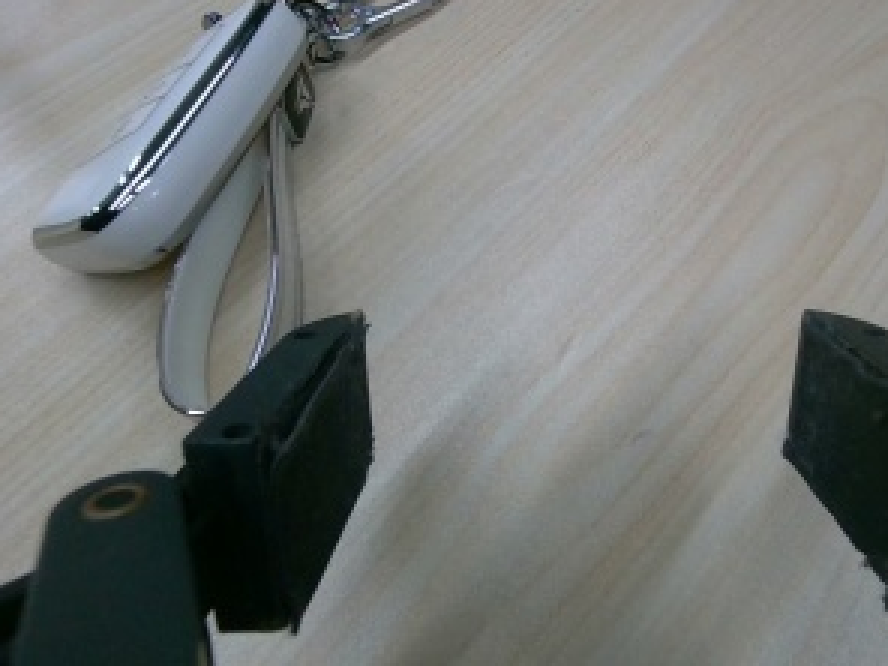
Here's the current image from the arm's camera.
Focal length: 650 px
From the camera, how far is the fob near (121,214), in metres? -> 0.119 m
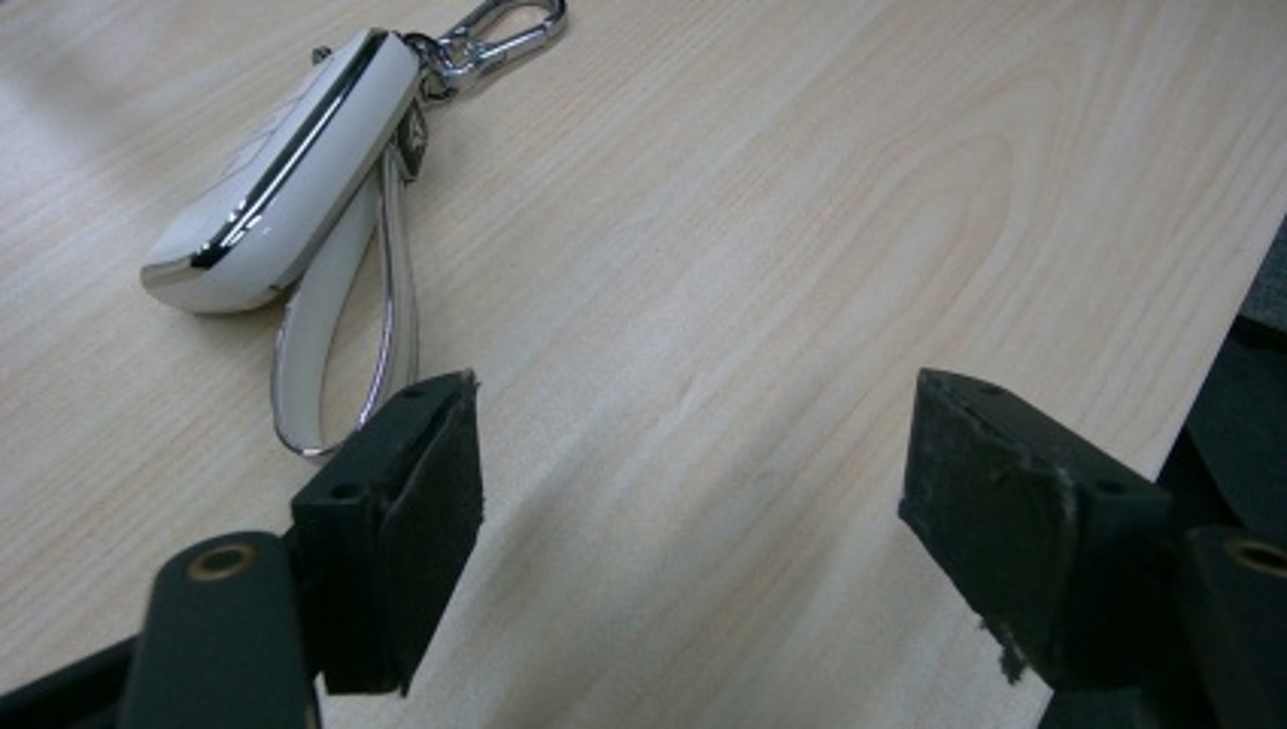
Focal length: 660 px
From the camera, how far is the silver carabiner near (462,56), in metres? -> 0.169 m
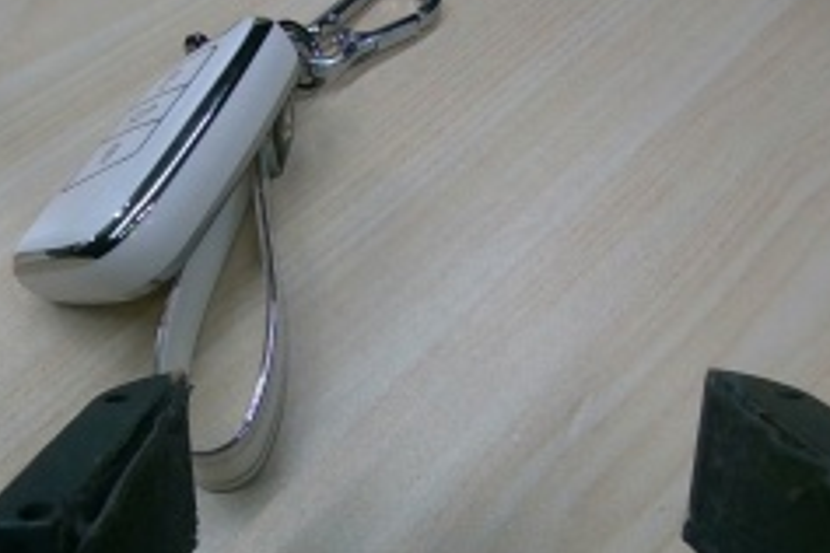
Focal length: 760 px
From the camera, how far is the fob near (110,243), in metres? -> 0.131 m
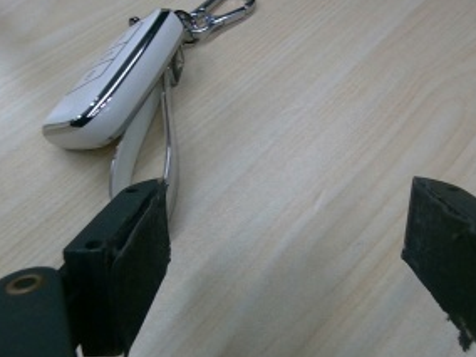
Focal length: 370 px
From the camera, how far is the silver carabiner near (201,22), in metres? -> 0.182 m
